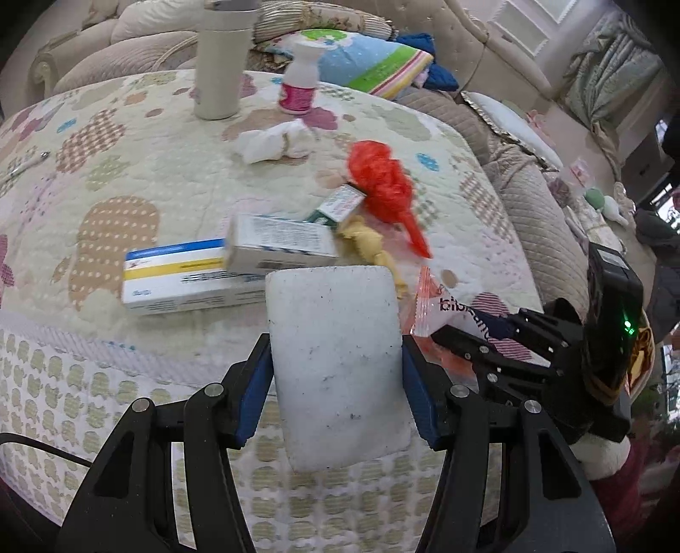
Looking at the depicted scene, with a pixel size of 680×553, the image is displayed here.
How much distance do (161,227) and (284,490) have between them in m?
0.22

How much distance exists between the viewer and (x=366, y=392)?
0.338 ft

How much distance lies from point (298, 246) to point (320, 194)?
4.26 inches

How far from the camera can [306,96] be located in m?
0.29

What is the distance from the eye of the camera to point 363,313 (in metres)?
0.11

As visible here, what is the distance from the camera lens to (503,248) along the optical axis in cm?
32.2

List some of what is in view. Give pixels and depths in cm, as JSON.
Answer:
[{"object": "wrapper", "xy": [434, 306], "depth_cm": 18.8}, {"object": "white foam block", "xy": [332, 306], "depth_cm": 10.8}]

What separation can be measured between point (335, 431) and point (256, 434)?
0.250 feet

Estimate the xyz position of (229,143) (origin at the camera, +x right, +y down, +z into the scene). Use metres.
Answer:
(-0.120, -0.151, 0.249)

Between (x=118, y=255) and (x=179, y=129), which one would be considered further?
(x=179, y=129)

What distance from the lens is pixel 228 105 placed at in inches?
10.12

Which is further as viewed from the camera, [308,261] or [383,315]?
[308,261]

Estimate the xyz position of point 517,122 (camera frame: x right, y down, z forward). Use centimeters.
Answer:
(104.6, -90.2, 104.3)

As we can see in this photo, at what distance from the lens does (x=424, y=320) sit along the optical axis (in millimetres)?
189

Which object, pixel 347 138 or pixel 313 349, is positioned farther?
pixel 347 138

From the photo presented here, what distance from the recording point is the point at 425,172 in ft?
1.11

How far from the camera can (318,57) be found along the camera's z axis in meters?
0.25

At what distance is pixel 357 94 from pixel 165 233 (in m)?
0.42
